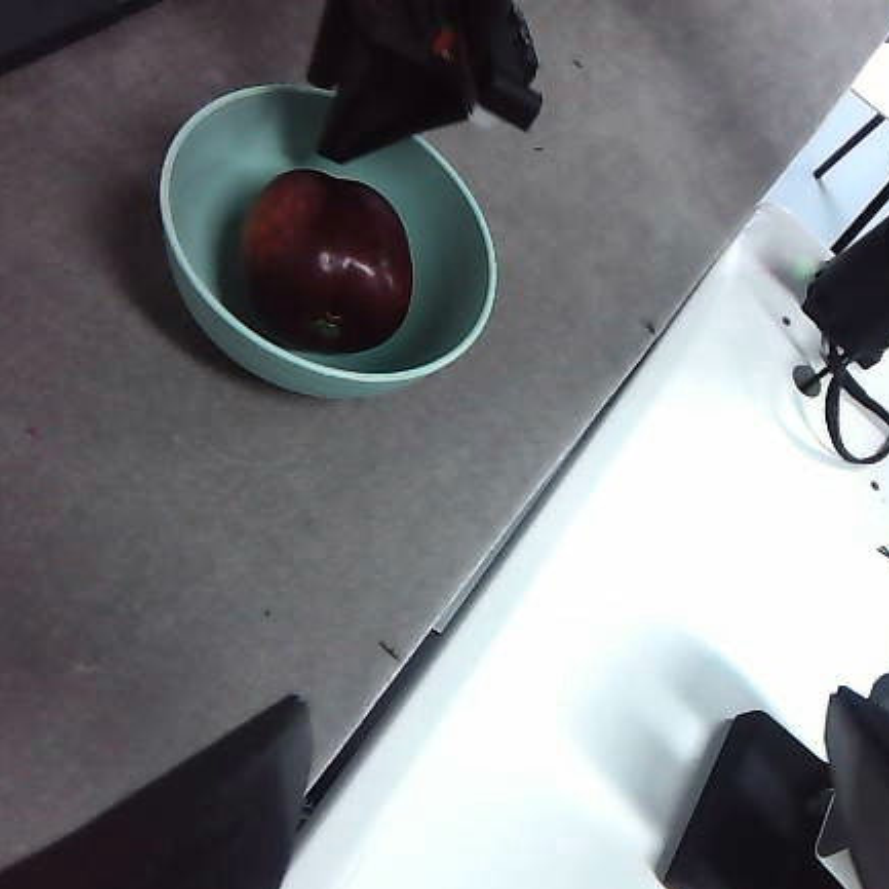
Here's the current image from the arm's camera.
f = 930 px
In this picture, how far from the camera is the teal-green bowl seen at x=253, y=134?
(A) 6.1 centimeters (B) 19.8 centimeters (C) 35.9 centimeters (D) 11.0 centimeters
(C) 35.9 centimeters
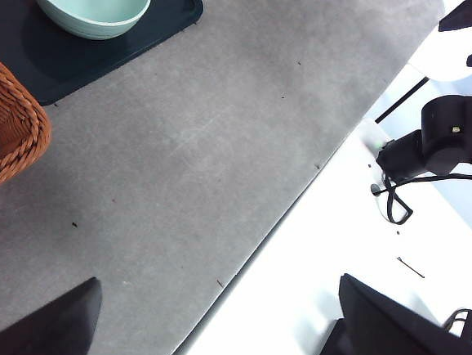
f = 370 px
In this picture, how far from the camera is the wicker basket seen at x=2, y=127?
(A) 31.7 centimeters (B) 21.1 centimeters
(A) 31.7 centimeters
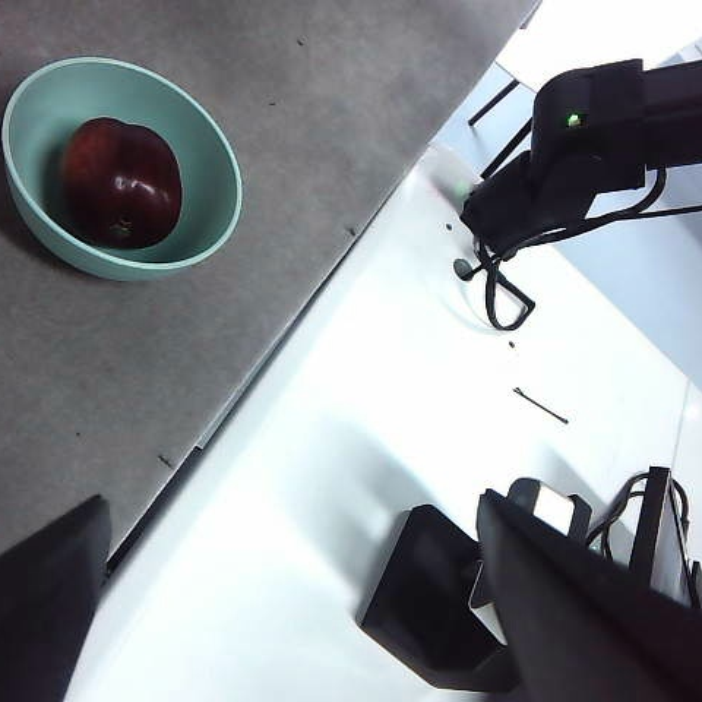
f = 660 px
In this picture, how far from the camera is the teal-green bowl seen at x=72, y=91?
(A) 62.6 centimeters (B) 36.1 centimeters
(B) 36.1 centimeters
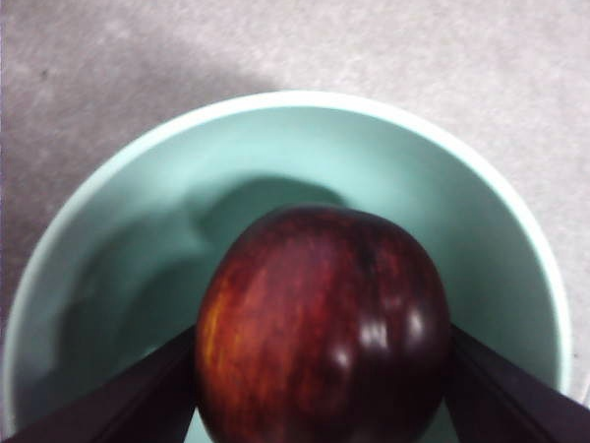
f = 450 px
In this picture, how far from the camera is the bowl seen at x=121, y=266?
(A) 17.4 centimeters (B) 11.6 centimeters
(B) 11.6 centimeters
